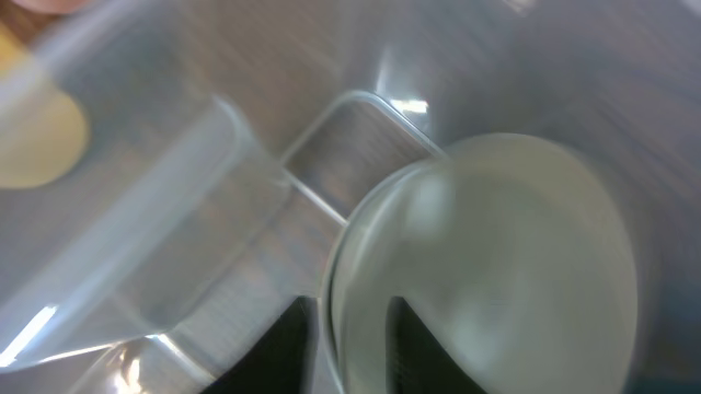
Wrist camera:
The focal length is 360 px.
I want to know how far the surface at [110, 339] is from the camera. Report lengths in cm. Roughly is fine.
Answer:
18 centimeters
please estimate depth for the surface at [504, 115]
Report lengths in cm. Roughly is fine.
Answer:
23 centimeters
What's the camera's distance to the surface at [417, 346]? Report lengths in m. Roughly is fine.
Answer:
0.07 meters
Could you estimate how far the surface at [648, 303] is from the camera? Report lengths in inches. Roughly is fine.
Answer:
8 inches
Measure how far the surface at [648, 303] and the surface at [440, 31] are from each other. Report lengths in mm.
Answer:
213 millimeters
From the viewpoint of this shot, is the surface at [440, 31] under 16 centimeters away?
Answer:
Nope
